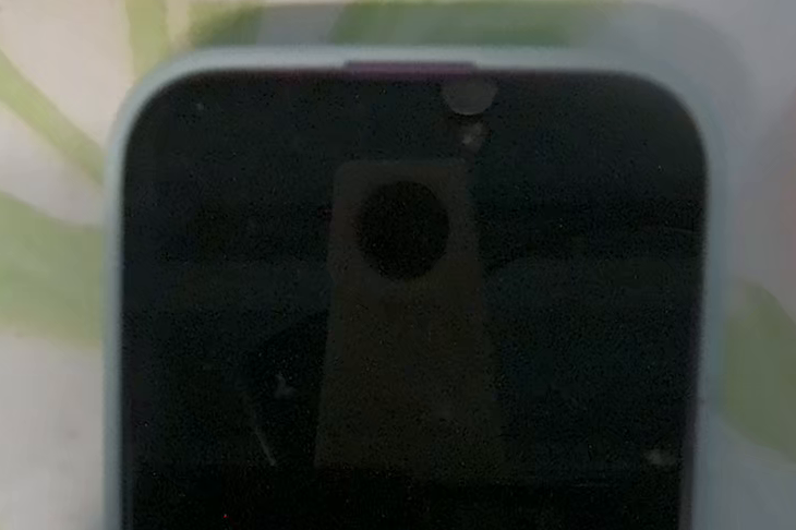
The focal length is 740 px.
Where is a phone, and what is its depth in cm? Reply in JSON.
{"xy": [409, 263], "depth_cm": 9.3}
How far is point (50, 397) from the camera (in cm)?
10.6
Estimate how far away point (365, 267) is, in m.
0.094
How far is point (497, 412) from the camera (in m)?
0.093
